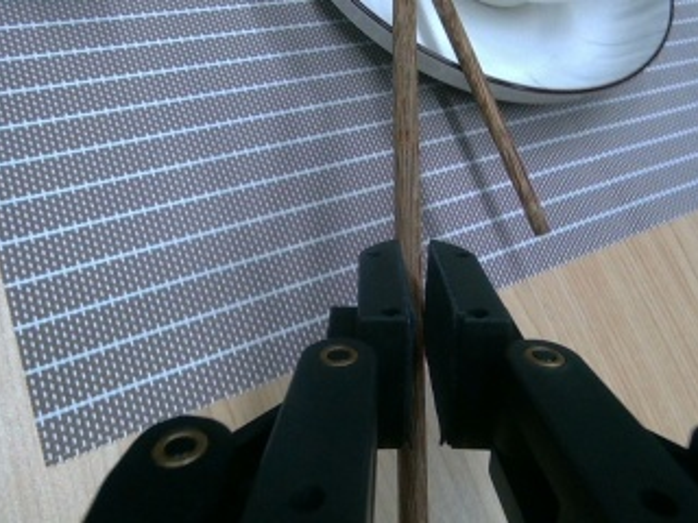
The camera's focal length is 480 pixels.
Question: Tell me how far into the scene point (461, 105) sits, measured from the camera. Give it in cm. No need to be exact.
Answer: Approx. 20 cm.

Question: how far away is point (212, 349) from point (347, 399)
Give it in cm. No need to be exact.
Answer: Approx. 9 cm.

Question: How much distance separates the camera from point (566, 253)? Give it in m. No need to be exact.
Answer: Approx. 0.18 m.

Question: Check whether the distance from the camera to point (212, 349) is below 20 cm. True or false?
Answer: True.

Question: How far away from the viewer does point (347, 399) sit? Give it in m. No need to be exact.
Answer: Approx. 0.06 m.

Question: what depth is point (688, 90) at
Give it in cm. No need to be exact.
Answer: Approx. 24 cm.

